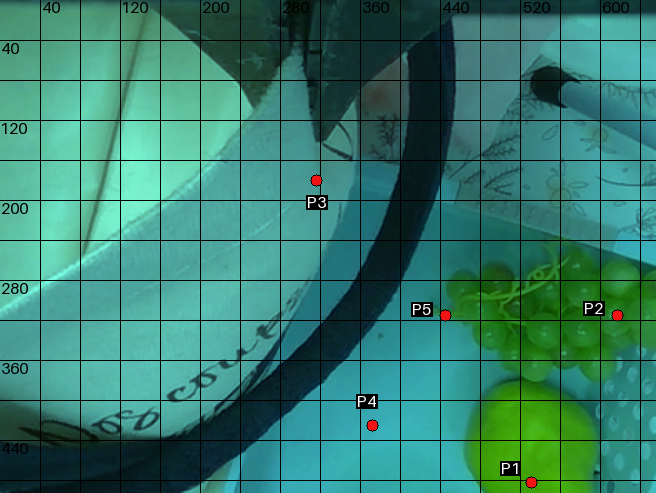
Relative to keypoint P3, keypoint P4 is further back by 302 mm.
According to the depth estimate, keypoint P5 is 395 mm from the camera.
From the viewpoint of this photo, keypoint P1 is 360 mm away.
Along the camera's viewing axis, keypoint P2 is 345 mm out.
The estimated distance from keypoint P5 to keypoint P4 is 87 mm.
